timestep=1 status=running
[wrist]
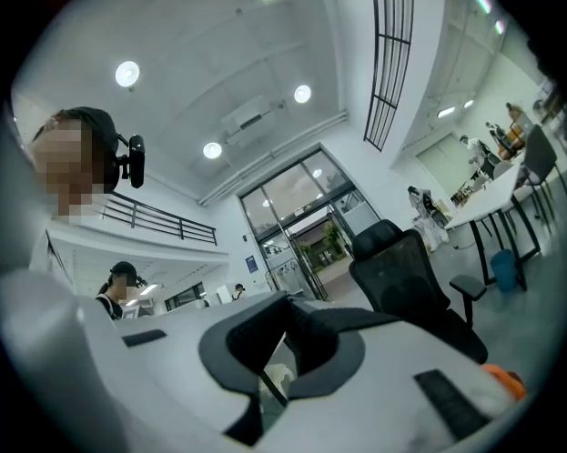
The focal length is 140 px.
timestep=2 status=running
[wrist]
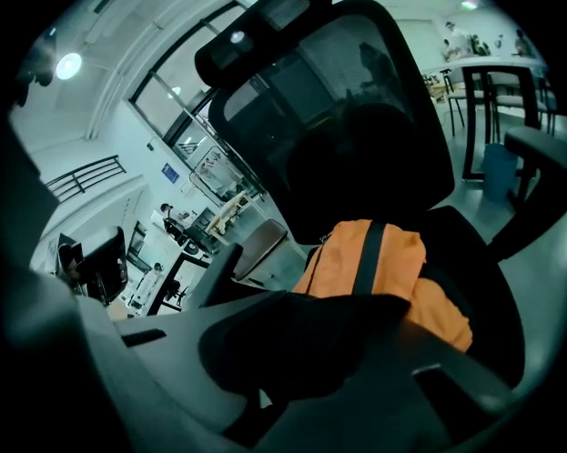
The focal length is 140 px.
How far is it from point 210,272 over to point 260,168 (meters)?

About 0.27 m.

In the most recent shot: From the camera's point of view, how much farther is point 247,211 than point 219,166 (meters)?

About 0.59 m.

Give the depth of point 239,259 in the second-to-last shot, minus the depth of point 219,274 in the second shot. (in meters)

3.83 m.

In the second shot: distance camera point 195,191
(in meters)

About 2.86 m.

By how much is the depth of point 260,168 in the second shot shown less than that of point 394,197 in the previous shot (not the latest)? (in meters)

2.68 m.

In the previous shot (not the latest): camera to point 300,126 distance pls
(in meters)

About 4.54 m.

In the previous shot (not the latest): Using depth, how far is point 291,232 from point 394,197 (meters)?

About 3.12 m.

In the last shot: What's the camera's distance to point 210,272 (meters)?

About 0.24 m.

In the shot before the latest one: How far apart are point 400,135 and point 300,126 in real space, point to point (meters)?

About 3.53 m.

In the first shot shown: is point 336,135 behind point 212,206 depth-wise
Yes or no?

No.

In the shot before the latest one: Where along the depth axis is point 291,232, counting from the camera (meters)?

About 4.30 m.

